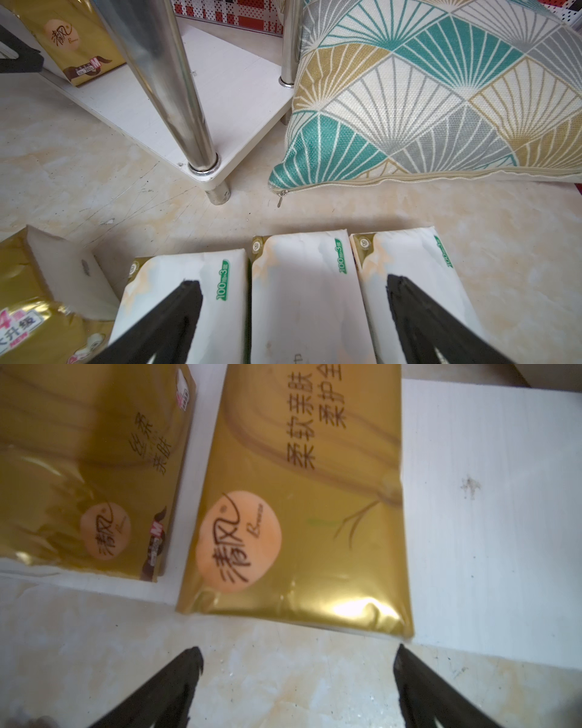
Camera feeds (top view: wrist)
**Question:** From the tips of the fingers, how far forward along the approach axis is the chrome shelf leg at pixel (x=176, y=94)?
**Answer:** ~3.1 in

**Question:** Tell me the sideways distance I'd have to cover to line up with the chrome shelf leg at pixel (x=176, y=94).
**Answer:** 3.0 in left

